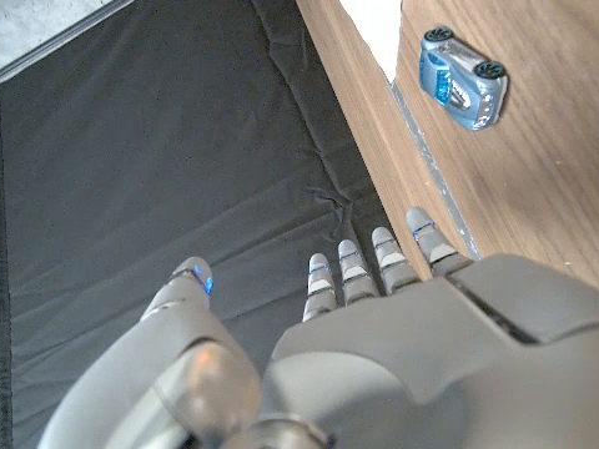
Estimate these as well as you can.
Question: Of pixel (296,94) and the small blue toy car at (462,81), which has the smaller depth?
Answer: the small blue toy car at (462,81)

Question: Tell me which of pixel (124,132) and pixel (567,35) sits nearer to the lens.
Answer: pixel (567,35)

Question: What depth does the camera see pixel (170,76) at? A rough figure will do. Write numbers in words.
Answer: seven hundred six millimetres

Question: For pixel (497,212) and pixel (527,186), which is farther from the camera?
Answer: pixel (497,212)

Question: Find out if pixel (94,140) is farther than 1000 millimetres from the camera
Answer: no

Question: Using depth, how far is the small blue toy car at (462,81) from pixel (527,186)? A rough figure will do. Write numbers in words.
Answer: seventy-seven millimetres

